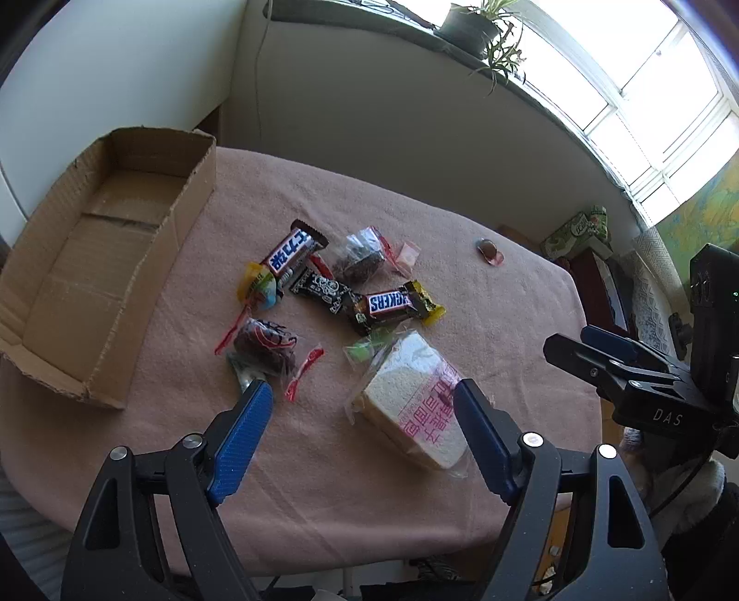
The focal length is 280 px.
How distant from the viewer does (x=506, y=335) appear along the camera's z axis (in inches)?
12.44

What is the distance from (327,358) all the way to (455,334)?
142mm

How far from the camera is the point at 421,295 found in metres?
0.29

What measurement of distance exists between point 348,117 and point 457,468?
2.446 ft

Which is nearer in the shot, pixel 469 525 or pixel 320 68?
pixel 469 525

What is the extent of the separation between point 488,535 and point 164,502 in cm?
29.9

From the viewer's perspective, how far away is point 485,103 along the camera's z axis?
1.707 feet

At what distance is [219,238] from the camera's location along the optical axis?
239 millimetres

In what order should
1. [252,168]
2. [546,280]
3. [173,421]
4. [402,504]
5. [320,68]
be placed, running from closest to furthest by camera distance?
[173,421], [402,504], [252,168], [546,280], [320,68]

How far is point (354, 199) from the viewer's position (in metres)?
0.32

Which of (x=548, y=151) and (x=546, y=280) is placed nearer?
(x=546, y=280)

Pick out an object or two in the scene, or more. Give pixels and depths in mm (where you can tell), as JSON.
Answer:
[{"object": "empty cardboard box", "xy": [93, 258]}, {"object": "potted plant", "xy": [480, 27]}, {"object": "wrapped bread slice", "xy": [410, 397], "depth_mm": 205}, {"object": "clear wrapper", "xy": [264, 346]}, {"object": "small lone candy", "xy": [489, 249], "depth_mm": 354}]

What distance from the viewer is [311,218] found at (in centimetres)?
28.2

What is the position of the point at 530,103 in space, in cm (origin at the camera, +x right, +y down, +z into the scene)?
(42.2, -51.3, 48.3)

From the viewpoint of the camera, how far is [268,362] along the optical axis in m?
0.19

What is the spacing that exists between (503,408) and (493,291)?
0.15m

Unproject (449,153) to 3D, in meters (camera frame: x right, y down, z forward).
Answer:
(0.235, -0.423, 0.678)

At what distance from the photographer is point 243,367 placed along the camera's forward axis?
0.19 meters
